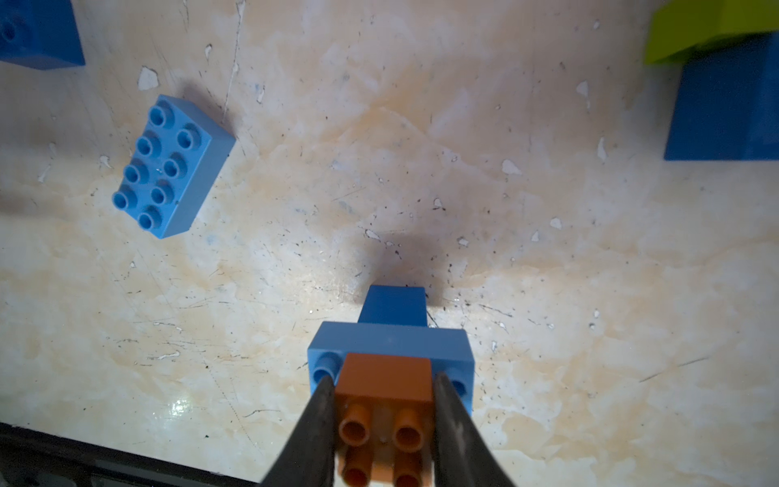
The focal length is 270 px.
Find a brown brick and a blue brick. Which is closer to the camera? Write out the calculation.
Brown brick: at (385, 417), depth ≈ 8.4 cm
Blue brick: at (394, 306), depth ≈ 13.9 cm
Comparison: 8.4 < 13.9
Answer: brown brick
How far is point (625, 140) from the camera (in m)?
0.127
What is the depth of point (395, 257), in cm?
15.4
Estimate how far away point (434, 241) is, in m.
0.149
